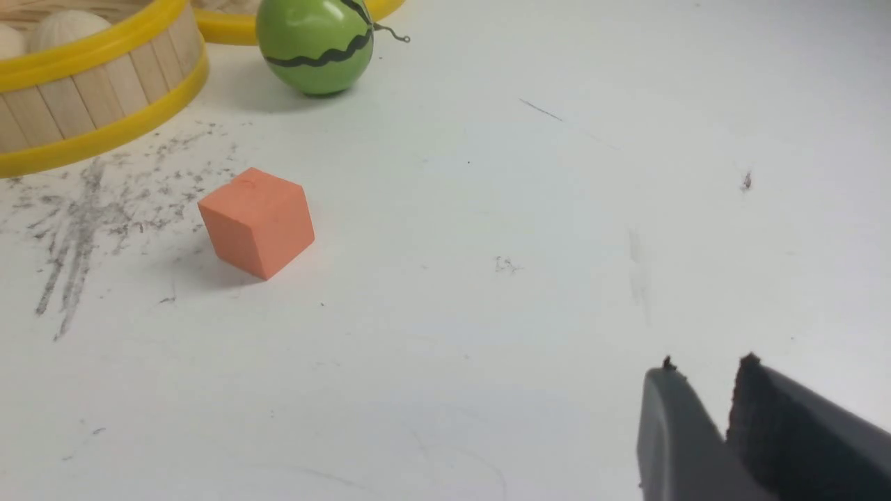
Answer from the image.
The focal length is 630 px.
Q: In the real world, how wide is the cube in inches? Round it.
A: 2
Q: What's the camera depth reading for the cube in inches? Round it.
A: 11
